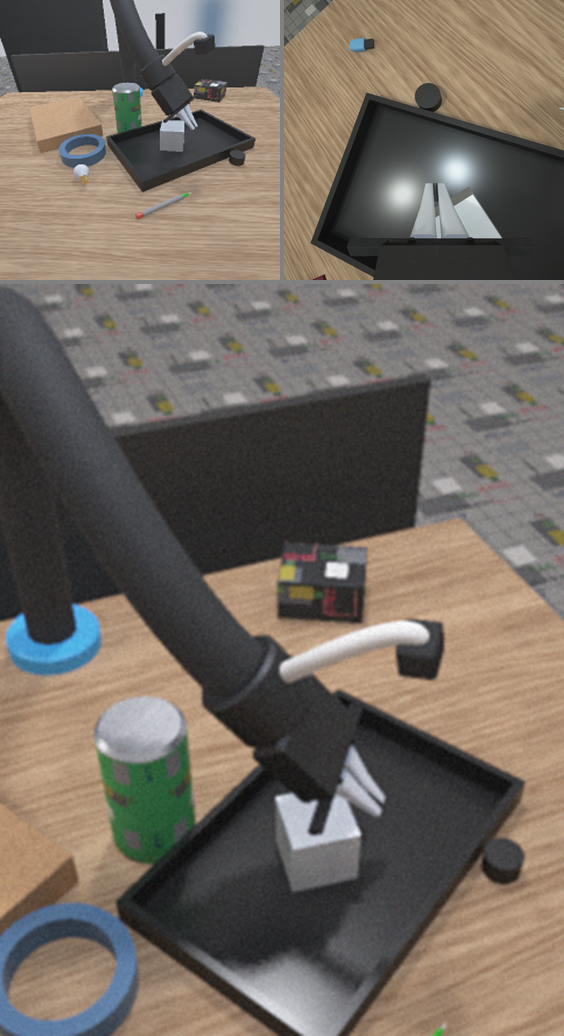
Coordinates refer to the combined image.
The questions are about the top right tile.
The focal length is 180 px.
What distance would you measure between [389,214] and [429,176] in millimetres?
65

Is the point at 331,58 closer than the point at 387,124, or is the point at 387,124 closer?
the point at 387,124

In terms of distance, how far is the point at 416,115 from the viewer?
0.694 feet

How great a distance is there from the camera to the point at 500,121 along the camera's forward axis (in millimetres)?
205

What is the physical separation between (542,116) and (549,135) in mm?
22

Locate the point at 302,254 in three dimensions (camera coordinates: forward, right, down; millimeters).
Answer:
(229, -155, 146)

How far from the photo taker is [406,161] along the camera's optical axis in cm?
21.6

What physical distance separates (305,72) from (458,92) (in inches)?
8.86

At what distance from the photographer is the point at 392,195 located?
0.702 ft

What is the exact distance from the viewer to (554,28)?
0.680 ft

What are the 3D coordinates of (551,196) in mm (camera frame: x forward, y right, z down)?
(184, 131, 58)

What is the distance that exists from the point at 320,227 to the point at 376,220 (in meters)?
0.061

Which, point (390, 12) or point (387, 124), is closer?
point (387, 124)

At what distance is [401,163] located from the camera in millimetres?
217

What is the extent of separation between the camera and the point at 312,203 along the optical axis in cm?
23.5

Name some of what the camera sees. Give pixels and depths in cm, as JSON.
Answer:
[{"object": "plug", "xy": [361, 44], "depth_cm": 24.1}, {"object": "tray", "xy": [452, 157], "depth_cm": 20.7}, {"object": "cap", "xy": [428, 97], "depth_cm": 20.4}]

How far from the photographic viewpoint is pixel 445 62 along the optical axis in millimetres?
226

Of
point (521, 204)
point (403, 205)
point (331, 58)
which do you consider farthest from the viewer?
point (331, 58)
